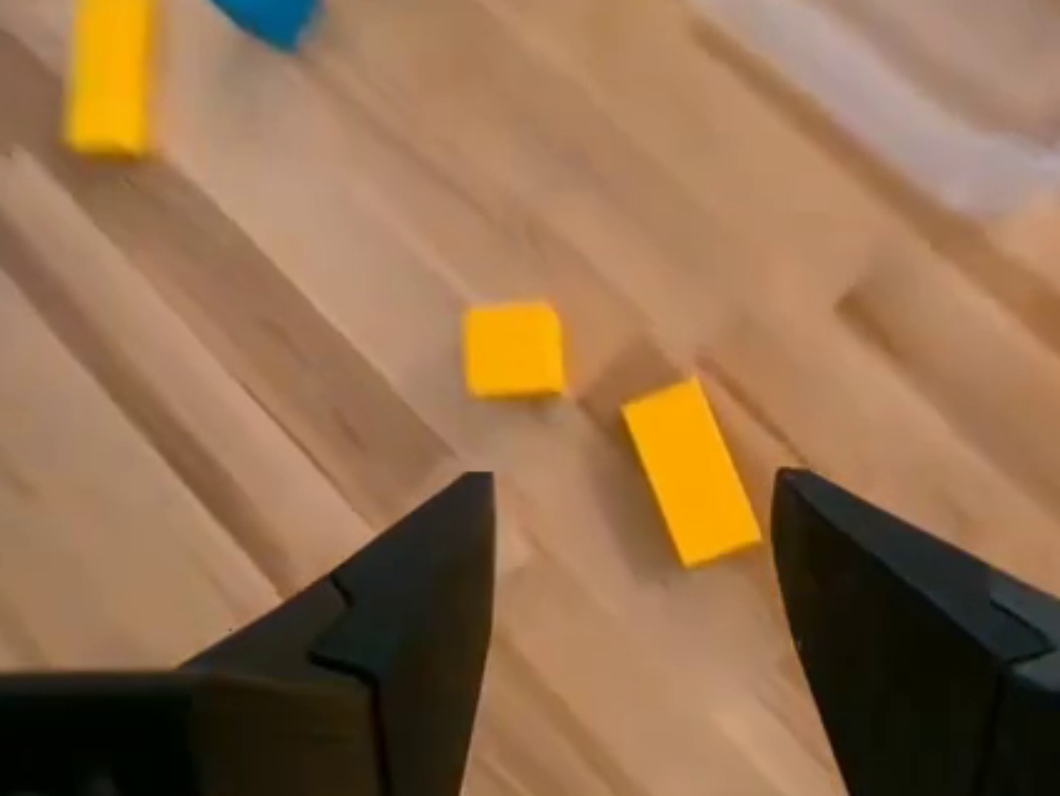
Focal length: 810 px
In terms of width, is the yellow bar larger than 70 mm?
No.

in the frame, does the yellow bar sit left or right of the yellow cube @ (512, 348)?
Right.

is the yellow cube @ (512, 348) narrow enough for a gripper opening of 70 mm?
Yes.

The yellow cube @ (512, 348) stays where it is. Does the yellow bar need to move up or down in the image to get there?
Up.

